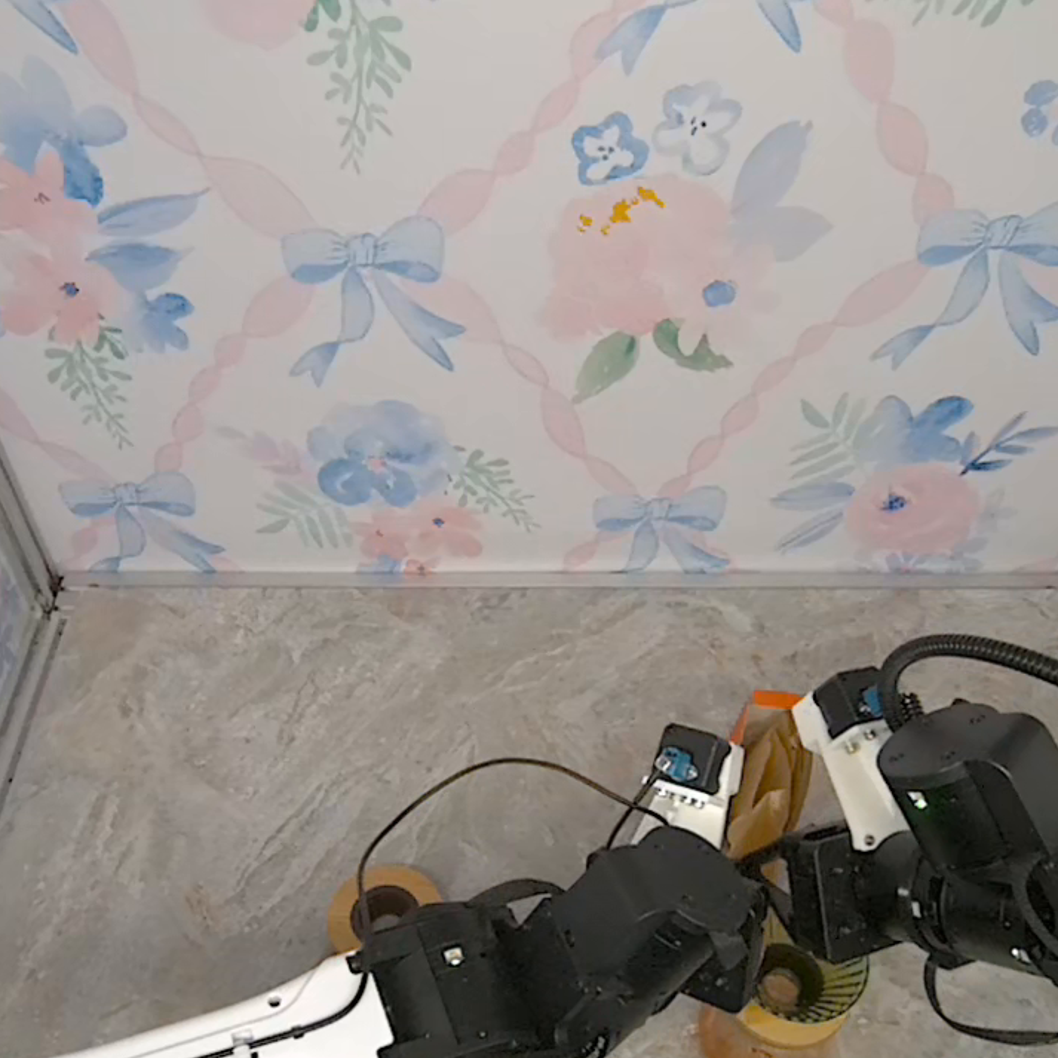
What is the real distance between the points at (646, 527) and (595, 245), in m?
0.34
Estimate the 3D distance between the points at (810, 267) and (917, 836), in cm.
68.5
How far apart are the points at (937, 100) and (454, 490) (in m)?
0.57
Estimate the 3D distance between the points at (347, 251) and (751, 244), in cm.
36.3
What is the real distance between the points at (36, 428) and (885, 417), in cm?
86.9
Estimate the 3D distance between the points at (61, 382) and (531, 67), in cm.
53.9
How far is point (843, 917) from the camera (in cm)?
57.7
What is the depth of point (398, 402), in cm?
111.6
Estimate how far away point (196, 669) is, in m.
1.17
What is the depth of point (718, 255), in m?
1.00
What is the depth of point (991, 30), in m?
0.86
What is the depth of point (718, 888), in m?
0.49
